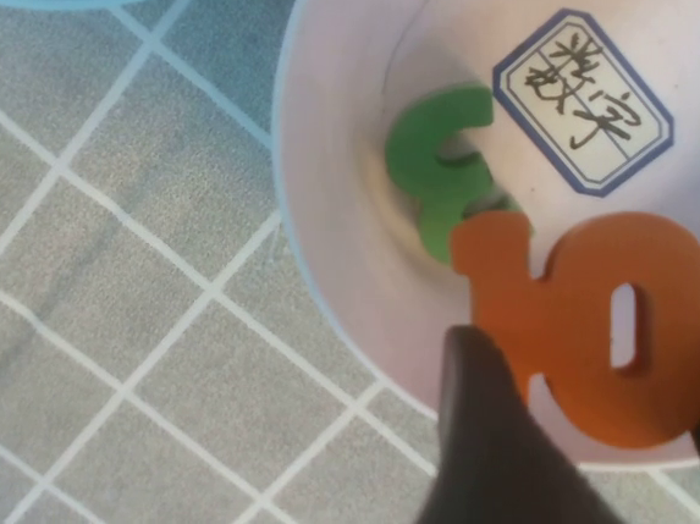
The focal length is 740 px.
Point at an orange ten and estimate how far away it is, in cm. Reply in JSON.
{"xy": [595, 327], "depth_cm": 11.4}
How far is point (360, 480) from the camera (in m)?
0.200
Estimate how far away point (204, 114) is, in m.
0.177
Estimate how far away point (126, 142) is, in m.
0.181
